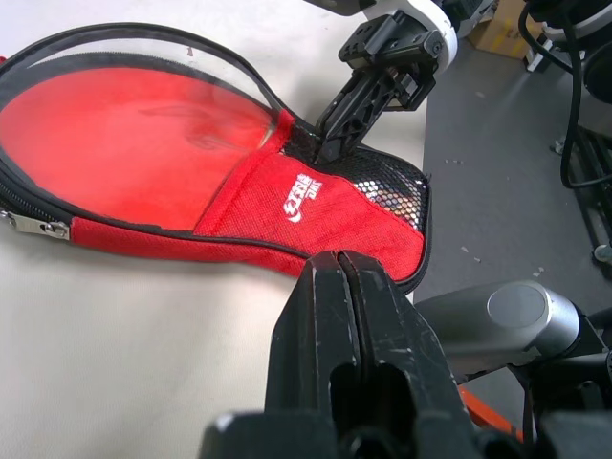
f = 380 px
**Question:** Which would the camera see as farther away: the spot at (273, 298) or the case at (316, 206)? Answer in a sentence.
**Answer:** Comparing how far the spot at (273, 298) and the case at (316, 206) are from the camera, the farther is the case at (316, 206).

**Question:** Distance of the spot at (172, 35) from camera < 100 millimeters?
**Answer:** No.

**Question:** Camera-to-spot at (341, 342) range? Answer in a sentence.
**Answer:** The spot at (341, 342) sits 61 millimeters from the camera.

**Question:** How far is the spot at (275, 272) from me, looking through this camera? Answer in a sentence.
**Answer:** The spot at (275, 272) has a depth from the camera of 183 millimeters.

